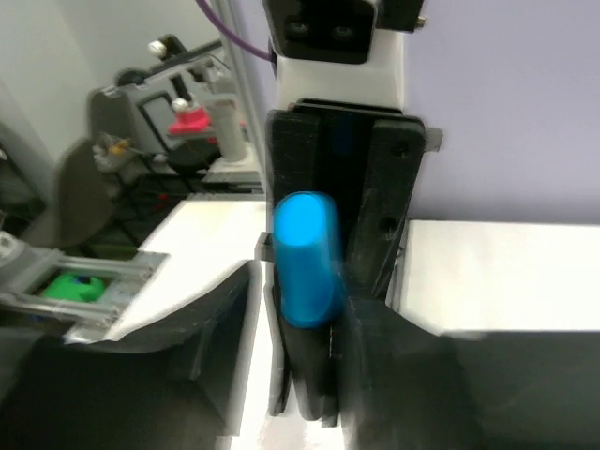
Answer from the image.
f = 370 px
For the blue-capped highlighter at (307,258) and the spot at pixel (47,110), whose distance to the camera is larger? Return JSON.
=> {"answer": "spot at pixel (47,110)"}
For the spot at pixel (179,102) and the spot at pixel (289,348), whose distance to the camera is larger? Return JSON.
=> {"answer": "spot at pixel (179,102)"}
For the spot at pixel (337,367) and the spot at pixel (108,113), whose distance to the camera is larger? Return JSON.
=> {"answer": "spot at pixel (108,113)"}
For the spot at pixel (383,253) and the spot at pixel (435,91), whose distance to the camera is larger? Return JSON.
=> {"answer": "spot at pixel (435,91)"}
